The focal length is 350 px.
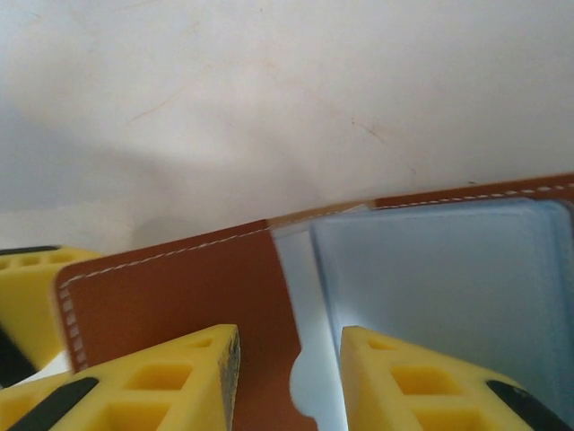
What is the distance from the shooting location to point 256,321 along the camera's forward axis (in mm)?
106

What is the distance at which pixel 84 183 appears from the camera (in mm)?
195

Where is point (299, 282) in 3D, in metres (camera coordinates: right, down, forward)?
(0.005, 0.022, 0.117)

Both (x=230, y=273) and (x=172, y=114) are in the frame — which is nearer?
(x=230, y=273)

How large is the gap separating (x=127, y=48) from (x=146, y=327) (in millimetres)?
132

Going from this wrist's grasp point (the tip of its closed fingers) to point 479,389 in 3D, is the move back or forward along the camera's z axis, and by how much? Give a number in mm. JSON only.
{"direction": "back", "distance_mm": 32}

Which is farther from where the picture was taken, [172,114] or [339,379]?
[172,114]

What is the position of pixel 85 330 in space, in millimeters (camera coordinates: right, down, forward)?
(-46, 27, 81)

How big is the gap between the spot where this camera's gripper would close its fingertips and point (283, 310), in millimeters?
19

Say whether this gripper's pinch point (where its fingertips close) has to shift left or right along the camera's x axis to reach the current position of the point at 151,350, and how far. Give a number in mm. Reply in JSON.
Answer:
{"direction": "left", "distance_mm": 30}

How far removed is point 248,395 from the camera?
0.103 meters

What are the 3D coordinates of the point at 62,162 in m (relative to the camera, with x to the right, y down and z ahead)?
(-0.130, -0.031, 0.204)

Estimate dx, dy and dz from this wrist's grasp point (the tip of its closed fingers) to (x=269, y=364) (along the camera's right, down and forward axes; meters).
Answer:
(-0.006, 0.012, 0.014)

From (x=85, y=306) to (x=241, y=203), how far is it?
0.230ft

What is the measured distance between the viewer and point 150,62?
154 millimetres

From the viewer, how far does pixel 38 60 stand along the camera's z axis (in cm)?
20.1

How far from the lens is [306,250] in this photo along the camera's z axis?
4.68 inches

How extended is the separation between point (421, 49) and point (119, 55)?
13.6 centimetres

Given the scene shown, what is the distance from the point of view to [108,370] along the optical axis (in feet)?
0.219

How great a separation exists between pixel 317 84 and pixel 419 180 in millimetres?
45

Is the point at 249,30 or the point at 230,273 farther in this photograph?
the point at 249,30

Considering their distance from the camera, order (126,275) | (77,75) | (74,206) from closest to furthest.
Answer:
(126,275) < (77,75) < (74,206)

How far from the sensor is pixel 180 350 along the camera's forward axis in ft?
0.246

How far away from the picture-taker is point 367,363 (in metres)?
0.071

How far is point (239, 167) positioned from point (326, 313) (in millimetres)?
63

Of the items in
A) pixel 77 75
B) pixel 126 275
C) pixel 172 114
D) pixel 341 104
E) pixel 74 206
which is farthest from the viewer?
pixel 74 206

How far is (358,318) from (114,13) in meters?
0.170
